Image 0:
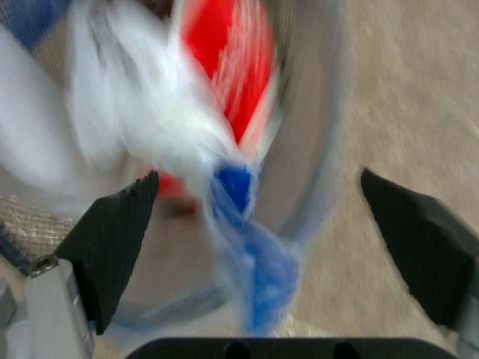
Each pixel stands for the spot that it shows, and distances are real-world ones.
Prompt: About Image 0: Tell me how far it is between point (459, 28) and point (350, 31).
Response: 453 millimeters.

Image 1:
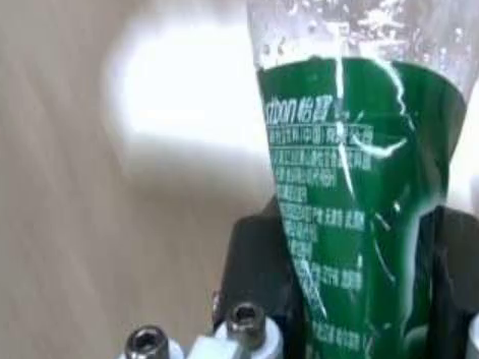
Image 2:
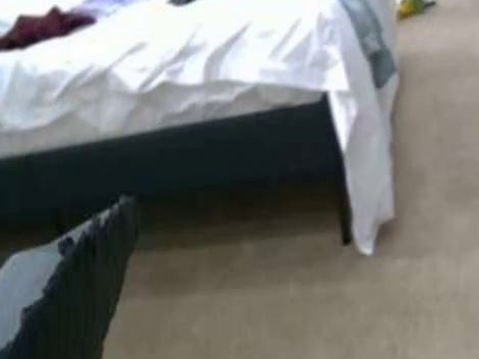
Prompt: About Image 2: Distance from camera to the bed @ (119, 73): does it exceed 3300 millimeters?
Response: No.

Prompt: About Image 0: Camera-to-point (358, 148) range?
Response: 604 millimeters.

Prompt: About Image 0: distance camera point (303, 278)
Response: 486 millimeters.

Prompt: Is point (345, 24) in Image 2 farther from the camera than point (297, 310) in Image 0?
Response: Yes.

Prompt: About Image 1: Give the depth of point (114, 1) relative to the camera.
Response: 487 millimeters.

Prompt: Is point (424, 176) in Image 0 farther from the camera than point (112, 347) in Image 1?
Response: Yes.

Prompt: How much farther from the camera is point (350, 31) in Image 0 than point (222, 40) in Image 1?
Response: 263 millimeters.

